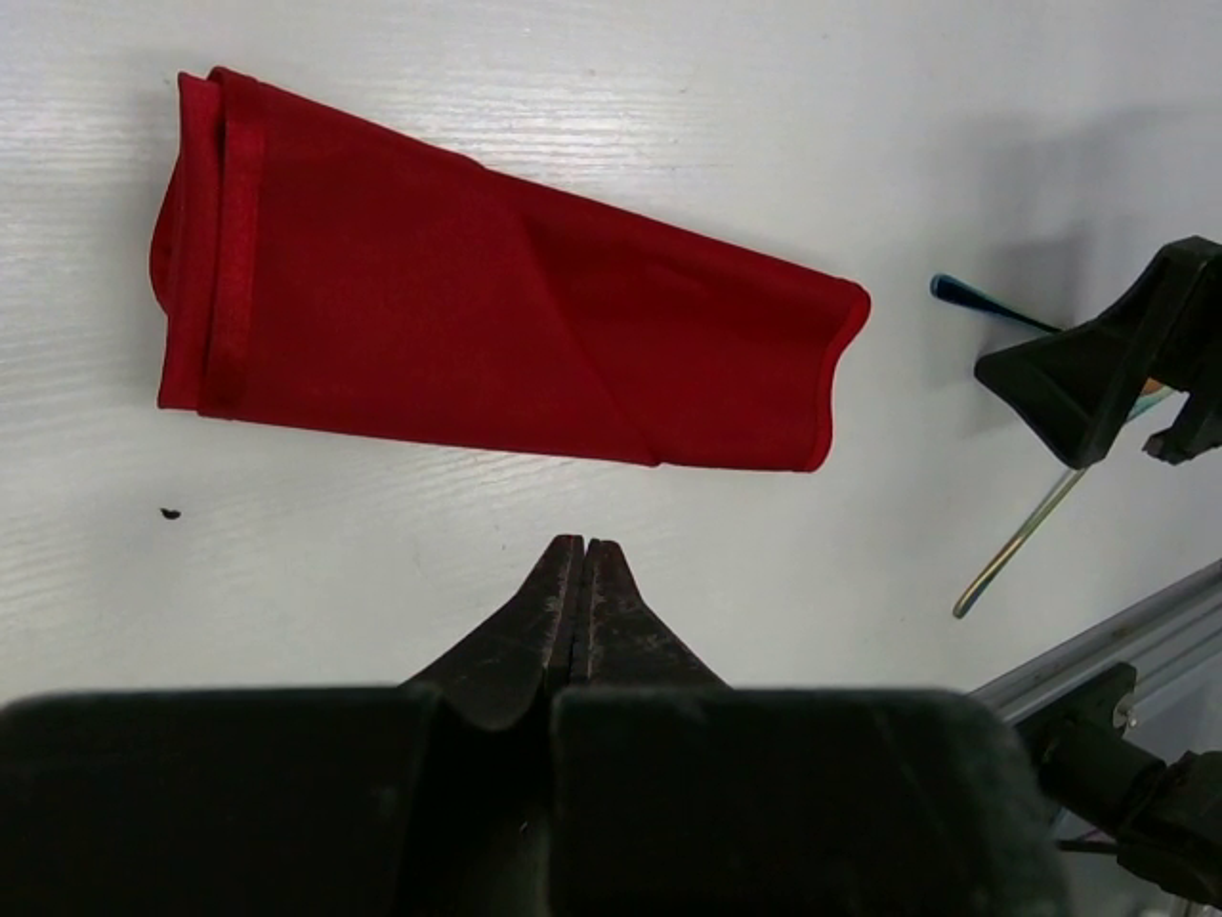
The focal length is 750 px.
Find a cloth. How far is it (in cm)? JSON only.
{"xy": [363, 281], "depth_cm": 20.0}
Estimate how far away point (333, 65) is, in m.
0.204
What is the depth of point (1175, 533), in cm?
56.0
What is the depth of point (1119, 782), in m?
0.479
